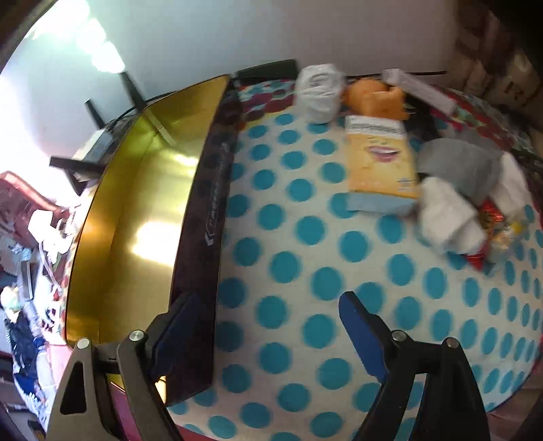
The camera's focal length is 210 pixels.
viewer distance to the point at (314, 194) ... 0.169 meters
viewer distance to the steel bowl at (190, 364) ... no steel bowl in this image
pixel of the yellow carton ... (380, 159)
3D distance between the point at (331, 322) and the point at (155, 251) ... 0.168 meters
